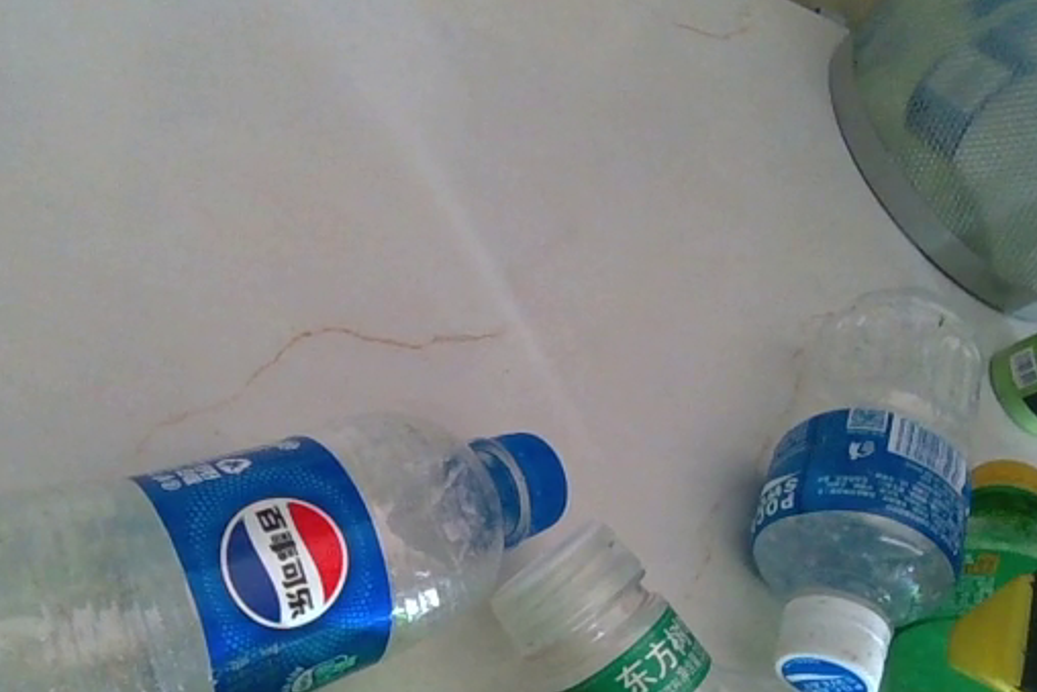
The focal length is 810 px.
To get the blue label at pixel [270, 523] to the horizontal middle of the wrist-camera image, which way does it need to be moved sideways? right
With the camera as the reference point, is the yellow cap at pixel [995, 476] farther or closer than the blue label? farther
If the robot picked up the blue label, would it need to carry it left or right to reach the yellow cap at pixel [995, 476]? right
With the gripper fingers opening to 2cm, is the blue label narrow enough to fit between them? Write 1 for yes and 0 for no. 0
